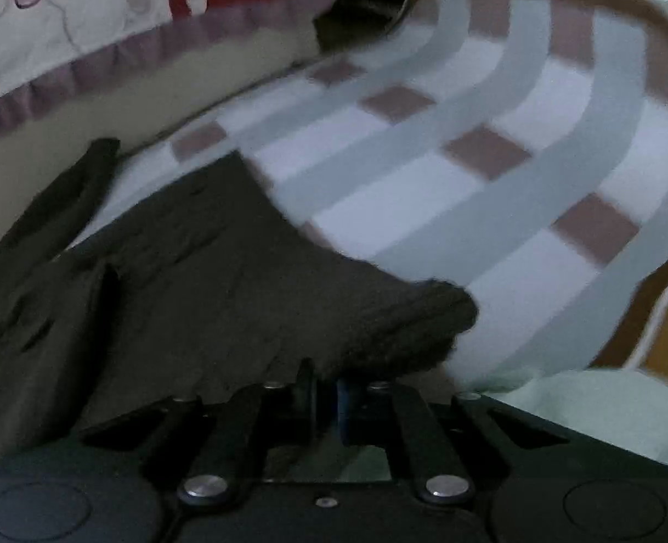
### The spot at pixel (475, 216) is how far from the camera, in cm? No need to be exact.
30 cm.

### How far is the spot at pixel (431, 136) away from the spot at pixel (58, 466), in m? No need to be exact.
0.39 m.

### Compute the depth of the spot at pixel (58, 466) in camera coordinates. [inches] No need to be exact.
2 in.

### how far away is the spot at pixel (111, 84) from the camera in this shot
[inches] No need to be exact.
17 in.

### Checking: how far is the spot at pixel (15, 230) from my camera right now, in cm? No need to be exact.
39 cm.

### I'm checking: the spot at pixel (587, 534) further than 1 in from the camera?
Yes.

